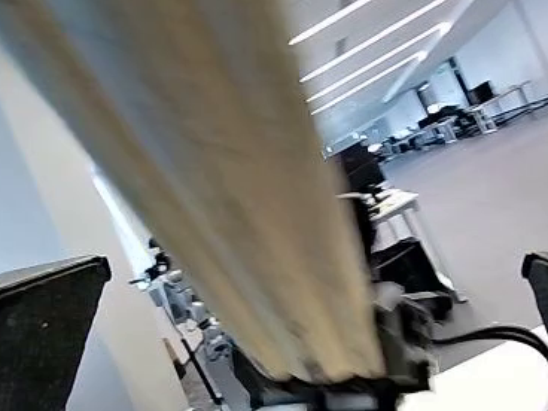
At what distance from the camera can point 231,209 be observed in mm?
105

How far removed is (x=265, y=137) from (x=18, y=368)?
0.058 m

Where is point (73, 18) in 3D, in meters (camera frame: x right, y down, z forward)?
(-0.032, -0.030, 0.080)

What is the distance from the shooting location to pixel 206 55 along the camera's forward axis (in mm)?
82

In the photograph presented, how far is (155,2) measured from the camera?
0.251 ft

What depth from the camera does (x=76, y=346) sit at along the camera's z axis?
85mm

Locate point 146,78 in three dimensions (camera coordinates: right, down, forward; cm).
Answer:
(-2.2, -2.2, 8.4)

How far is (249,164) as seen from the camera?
0.318 feet

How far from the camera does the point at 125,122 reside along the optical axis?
0.303 ft

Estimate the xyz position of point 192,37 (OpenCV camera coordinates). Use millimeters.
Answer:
(-13, -28, 80)

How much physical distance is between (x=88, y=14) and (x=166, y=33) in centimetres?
1.2

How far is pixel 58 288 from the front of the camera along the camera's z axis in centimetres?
8.3

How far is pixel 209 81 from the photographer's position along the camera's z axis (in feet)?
0.276

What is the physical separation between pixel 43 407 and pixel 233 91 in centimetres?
6.3

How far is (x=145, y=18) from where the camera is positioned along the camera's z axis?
78mm
